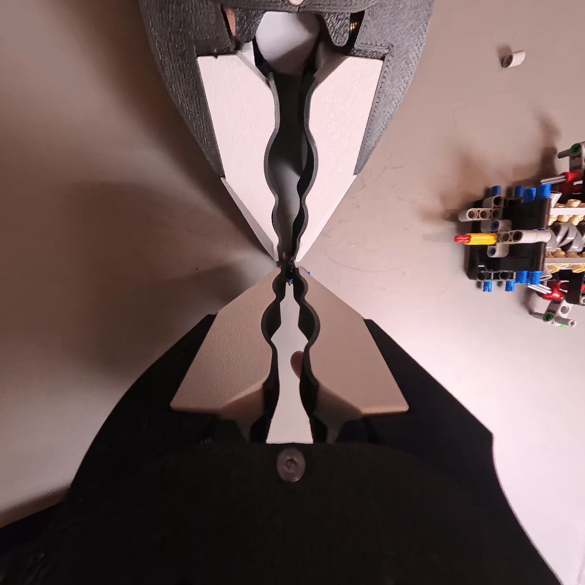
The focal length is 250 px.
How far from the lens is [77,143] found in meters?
0.150

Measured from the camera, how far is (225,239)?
6.45 inches

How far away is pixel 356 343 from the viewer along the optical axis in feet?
0.272

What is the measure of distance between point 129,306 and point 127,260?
3.1 centimetres

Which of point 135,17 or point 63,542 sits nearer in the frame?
point 63,542

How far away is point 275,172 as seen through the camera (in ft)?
0.526

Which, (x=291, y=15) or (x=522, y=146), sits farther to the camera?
(x=522, y=146)

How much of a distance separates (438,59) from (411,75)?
10.8 cm

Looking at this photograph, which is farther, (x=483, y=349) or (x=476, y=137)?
(x=483, y=349)

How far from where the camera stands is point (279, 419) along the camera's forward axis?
183mm

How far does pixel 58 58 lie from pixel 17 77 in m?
0.026

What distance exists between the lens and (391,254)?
17.3cm

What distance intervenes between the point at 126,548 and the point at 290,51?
15.1cm

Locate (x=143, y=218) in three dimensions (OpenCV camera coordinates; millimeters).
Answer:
(-97, -48, 159)

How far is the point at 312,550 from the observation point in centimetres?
3.9

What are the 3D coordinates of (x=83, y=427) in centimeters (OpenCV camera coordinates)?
(-14.8, 9.5, 17.3)

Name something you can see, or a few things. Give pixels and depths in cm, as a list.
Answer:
- small grey bush (512, 58): 15.4 cm

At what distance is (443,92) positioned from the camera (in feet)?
0.526
